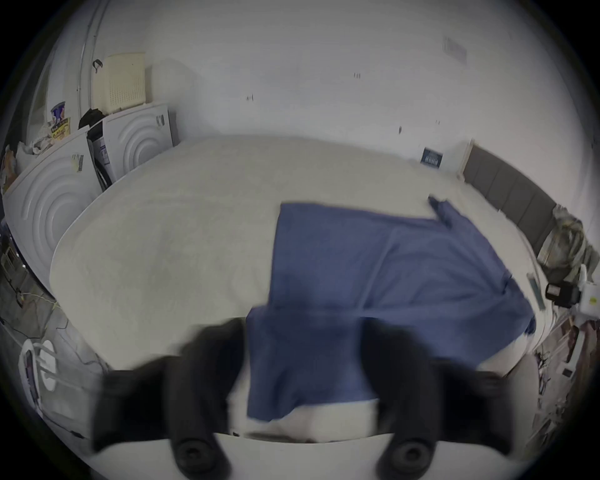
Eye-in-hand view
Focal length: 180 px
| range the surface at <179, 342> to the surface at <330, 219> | 331 millimeters |
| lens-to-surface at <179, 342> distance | 164 millimeters |
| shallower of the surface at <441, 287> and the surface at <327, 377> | the surface at <327, 377> |
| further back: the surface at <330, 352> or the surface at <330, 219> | the surface at <330, 219> |
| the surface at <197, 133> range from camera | 1030 millimeters |
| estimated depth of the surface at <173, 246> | 271 millimeters |
